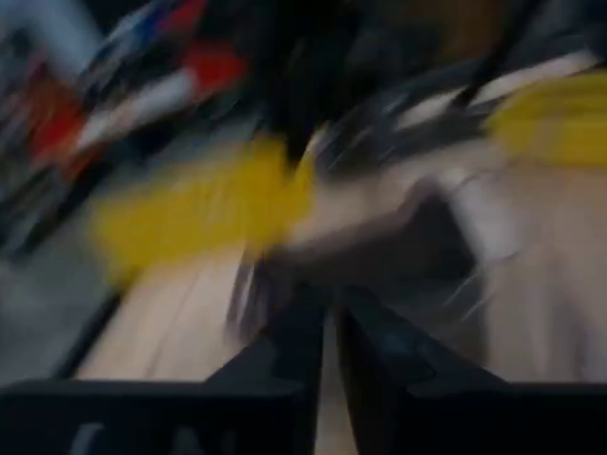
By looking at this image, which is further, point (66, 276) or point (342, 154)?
point (66, 276)

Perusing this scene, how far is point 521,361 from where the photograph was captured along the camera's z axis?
32.6 cm

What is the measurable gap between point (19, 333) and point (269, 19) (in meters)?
2.66

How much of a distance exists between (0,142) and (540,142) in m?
3.83

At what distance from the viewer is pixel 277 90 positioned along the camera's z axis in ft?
0.86

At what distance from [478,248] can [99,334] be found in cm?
51.4

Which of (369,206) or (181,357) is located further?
(369,206)

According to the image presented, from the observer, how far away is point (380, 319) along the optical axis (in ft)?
0.27

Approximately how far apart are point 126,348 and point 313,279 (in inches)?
10.77

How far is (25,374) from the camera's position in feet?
6.32

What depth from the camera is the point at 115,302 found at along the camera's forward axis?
0.64 meters

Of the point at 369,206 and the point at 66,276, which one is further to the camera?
the point at 66,276

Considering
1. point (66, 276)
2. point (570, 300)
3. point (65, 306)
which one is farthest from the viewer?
point (66, 276)

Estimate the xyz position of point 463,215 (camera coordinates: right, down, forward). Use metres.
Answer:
(0.186, -0.013, 0.488)

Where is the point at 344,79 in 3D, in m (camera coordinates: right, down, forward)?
(0.026, -0.092, 0.262)

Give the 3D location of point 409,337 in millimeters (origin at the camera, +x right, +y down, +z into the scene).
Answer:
(19, 19, 74)

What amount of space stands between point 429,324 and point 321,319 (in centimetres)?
33.0

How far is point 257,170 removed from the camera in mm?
259

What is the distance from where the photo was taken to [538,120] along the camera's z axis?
507mm

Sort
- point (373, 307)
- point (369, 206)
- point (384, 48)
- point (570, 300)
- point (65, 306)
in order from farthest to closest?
point (65, 306)
point (369, 206)
point (570, 300)
point (384, 48)
point (373, 307)

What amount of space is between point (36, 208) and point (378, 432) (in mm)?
3982

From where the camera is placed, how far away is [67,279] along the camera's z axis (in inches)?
102.26

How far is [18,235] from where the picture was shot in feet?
10.87
